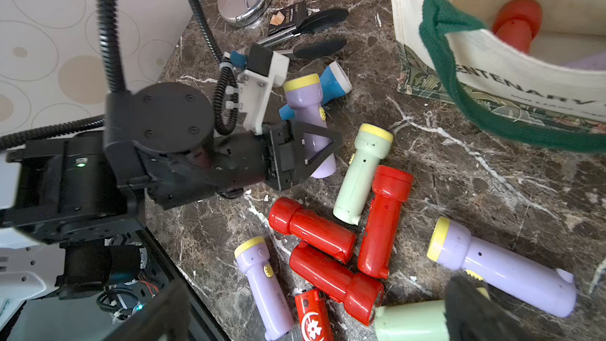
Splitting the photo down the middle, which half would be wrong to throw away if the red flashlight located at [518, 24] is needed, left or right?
right
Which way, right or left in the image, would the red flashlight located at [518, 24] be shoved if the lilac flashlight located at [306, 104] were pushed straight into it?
right
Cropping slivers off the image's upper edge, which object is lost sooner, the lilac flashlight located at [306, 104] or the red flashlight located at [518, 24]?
the red flashlight
